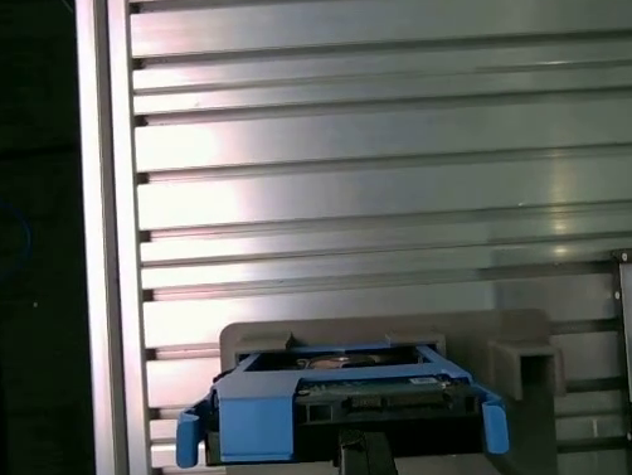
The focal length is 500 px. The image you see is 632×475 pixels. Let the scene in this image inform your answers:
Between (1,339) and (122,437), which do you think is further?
(1,339)

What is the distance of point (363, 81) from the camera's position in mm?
343

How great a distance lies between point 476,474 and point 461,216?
0.169 meters

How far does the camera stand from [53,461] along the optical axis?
1.112m

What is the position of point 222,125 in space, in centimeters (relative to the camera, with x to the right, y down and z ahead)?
(-6.4, -7.6, 34.4)

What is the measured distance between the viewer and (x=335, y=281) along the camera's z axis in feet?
1.097

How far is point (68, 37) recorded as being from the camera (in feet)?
3.883

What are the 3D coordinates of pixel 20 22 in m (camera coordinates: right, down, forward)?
(-0.687, -0.501, 1.194)

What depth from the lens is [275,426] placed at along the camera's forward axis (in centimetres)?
17.3

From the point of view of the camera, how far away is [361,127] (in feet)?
1.117

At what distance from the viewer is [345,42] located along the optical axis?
1.130 feet

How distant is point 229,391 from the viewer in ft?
0.604

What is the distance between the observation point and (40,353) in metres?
1.136

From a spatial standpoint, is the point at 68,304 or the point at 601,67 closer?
the point at 601,67

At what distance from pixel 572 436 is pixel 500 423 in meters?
0.202

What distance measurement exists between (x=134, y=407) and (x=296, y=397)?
7.75 inches

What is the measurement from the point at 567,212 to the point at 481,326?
9.8 cm

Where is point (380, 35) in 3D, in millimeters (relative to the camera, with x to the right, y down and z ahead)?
(45, -138, 344)

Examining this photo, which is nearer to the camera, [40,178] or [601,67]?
[601,67]

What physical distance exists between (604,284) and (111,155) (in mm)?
348

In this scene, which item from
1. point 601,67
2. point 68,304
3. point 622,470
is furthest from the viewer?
point 68,304

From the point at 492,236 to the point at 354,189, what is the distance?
0.099 meters

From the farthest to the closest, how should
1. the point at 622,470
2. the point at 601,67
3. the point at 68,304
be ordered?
the point at 68,304, the point at 601,67, the point at 622,470
